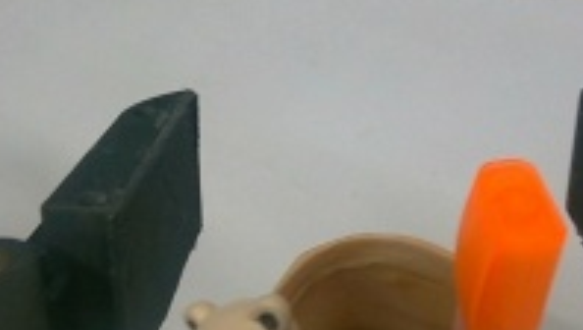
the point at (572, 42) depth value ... 322 mm.
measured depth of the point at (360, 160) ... 308 mm.
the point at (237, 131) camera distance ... 339 mm.
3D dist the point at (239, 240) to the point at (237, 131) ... 68 mm.
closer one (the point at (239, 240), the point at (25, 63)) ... The point at (239, 240).
